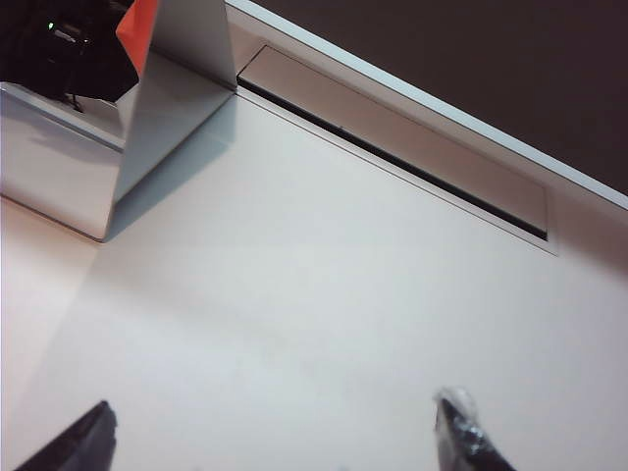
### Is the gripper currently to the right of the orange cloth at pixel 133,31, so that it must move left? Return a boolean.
true

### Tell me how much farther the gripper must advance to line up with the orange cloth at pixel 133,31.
185mm or so.

